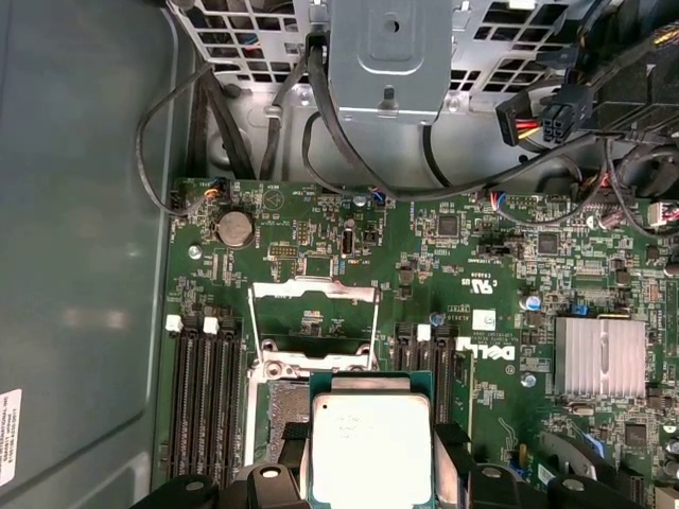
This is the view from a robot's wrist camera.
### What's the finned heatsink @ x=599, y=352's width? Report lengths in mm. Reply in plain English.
To fit around the finned heatsink @ x=599, y=352, the fingers should spread 46 mm.

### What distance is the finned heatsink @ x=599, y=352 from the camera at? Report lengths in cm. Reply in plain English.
From where the picture was taken, the finned heatsink @ x=599, y=352 is about 22.4 cm away.

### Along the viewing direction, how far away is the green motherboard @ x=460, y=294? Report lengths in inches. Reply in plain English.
The green motherboard @ x=460, y=294 is at a depth of 9.4 in.

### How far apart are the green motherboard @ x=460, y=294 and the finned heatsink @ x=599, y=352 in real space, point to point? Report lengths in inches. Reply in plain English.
As the crow flies, the green motherboard @ x=460, y=294 to the finned heatsink @ x=599, y=352 is 3.1 in.

